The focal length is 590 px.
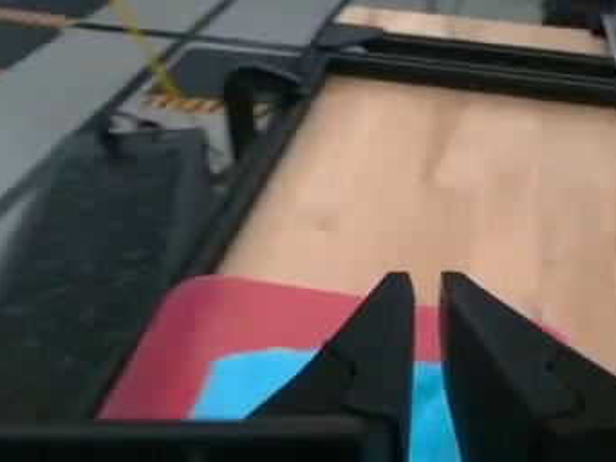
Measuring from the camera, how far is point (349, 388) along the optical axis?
0.211 ft

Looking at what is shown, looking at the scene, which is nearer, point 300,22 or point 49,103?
point 49,103

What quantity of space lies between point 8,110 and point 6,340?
1.75m

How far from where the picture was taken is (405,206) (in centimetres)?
42.3

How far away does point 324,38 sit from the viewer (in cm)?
59.4

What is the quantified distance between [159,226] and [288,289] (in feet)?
2.05

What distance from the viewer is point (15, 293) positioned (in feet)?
2.59

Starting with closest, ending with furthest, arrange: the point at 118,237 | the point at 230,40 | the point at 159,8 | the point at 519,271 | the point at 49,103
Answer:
1. the point at 519,271
2. the point at 118,237
3. the point at 49,103
4. the point at 230,40
5. the point at 159,8

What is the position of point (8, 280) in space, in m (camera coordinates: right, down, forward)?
(-0.385, 0.063, 0.806)

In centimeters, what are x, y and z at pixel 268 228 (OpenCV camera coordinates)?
(-2.6, -0.2, 41.4)

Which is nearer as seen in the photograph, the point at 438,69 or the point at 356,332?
the point at 356,332

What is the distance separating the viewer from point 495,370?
0.07 metres

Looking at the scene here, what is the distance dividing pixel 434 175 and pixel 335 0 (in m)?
2.72

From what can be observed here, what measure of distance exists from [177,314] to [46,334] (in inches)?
20.93

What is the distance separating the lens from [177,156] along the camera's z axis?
100.0 cm

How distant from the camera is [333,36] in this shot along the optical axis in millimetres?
600

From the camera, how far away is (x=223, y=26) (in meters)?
2.73

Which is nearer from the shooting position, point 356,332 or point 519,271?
point 356,332

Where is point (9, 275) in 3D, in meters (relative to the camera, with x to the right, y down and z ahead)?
(-0.385, 0.056, 0.811)

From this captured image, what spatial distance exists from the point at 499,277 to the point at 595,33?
39.8 cm

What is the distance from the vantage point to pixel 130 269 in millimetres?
810

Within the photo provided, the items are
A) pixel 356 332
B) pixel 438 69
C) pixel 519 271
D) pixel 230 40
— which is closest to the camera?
pixel 356 332

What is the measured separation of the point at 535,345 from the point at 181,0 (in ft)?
10.48
